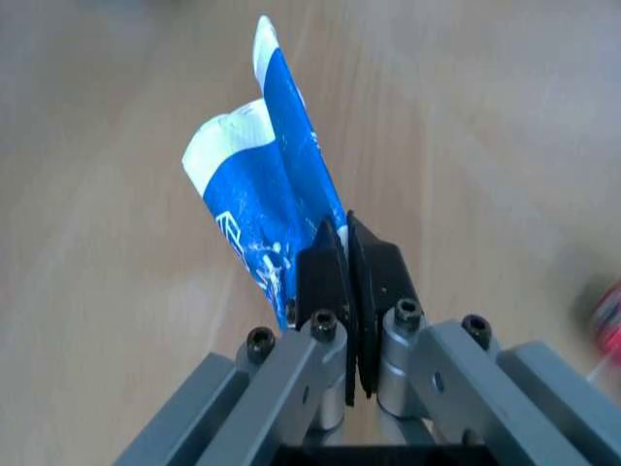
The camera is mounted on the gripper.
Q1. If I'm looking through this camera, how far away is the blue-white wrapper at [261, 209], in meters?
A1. ~0.158 m.

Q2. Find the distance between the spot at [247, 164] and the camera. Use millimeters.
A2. ~164 mm.

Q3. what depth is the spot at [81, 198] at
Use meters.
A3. ~0.314 m.

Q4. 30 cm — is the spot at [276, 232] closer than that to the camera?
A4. Yes.

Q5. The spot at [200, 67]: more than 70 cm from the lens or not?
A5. No.

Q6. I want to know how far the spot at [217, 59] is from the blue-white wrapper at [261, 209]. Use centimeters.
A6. ~27.4 cm.

